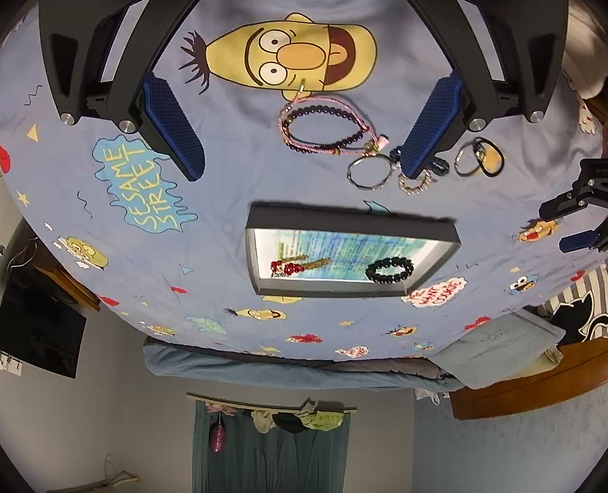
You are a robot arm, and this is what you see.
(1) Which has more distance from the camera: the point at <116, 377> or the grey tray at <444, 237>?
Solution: the point at <116, 377>
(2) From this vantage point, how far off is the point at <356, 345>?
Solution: 0.897 m
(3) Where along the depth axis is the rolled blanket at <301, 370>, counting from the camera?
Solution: 1.124 m
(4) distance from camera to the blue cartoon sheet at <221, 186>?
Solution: 0.261 m
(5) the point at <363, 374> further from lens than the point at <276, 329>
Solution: yes
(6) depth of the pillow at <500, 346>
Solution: 0.728 m
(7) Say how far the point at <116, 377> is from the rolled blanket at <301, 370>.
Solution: 1.803 m
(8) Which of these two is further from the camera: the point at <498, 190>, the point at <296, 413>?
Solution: the point at <296, 413>
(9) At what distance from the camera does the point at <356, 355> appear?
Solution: 0.996 m
